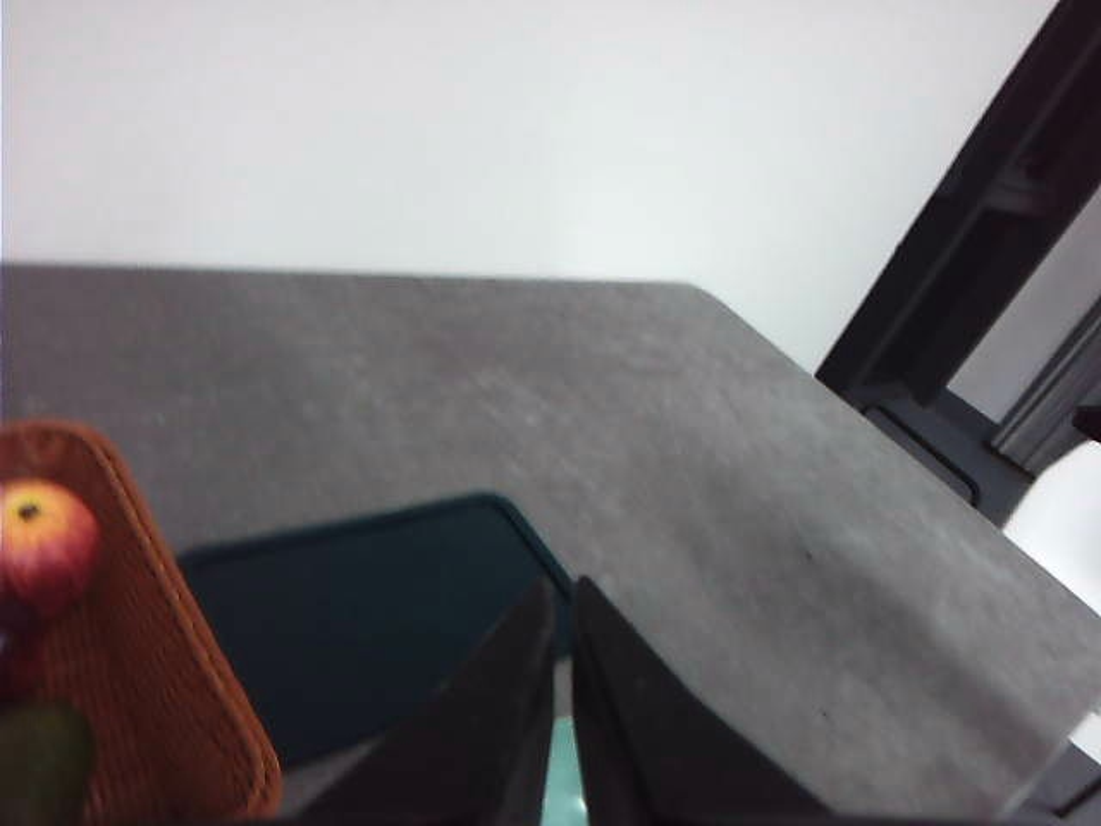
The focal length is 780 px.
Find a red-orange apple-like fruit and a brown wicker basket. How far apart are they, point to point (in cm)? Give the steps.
Red-orange apple-like fruit: at (47, 529), depth ≈ 40.0 cm
Brown wicker basket: at (184, 752), depth ≈ 38.4 cm
Offset across the image ≈ 13.2 cm
Depth offset = 40.0 - 38.4 = 1.6 cm
Total distance = √(offset across the image² + depth offset²) = √(13.2² + 1.6²) = 13.3 cm
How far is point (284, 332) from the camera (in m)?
0.749
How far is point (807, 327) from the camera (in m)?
1.607
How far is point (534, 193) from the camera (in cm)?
96.9
